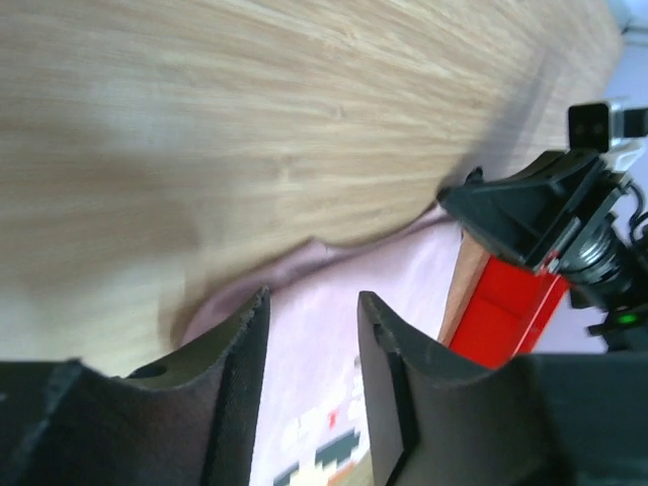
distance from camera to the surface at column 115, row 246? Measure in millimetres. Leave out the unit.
127
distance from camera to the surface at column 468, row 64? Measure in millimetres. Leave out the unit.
244
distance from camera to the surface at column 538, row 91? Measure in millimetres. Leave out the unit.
359
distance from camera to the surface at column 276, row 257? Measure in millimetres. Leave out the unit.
190
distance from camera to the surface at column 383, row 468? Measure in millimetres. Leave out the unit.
94
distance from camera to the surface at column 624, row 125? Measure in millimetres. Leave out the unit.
308
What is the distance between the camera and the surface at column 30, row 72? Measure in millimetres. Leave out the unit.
93
